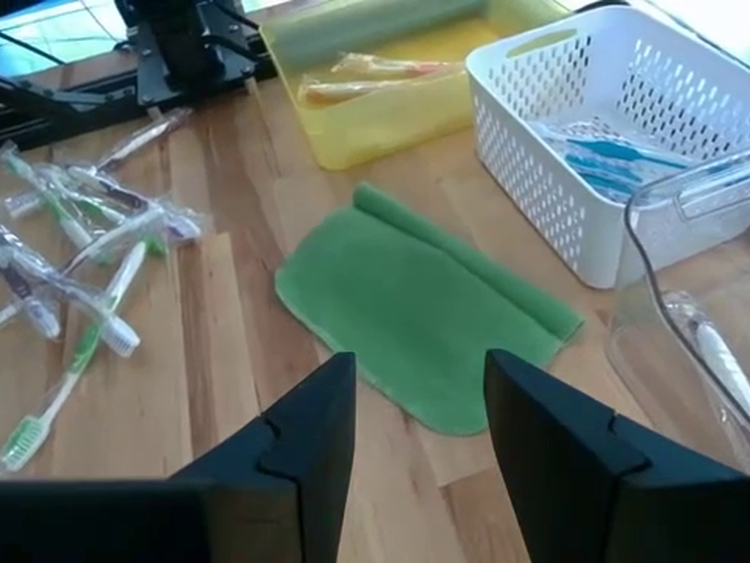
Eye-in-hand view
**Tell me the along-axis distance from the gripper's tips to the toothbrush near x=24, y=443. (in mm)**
161mm.

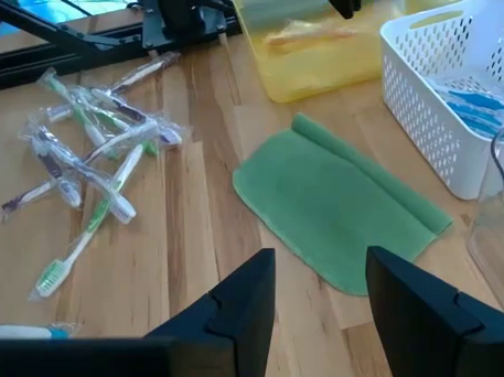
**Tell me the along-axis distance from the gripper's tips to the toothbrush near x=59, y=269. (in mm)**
181mm.

